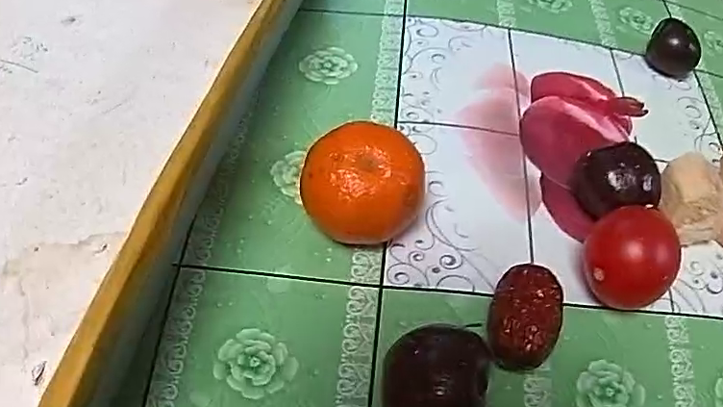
Question: To touch the orange seen at (x=361, y=177) and then the tomato seen at (x=634, y=247), should the gripper travel to the left or right? Format: JSON
Answer: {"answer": "right"}

Question: After exchanging the two side halves of this picture, would the left half contain the wrinkly red date? Format: JSON
Answer: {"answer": "yes"}

Question: Is the wrinkly red date the wrong answer to 'which is more to the left in this image, the wrinkly red date or the orange seen at (x=361, y=177)?'
Format: JSON
Answer: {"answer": "yes"}

Question: With 12 o'clock as straight ahead, which is closer to the direction of the tomato seen at (x=634, y=247) for a viewer at the camera looking where it looks: 9 o'clock or 3 o'clock? Format: JSON
Answer: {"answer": "3 o'clock"}

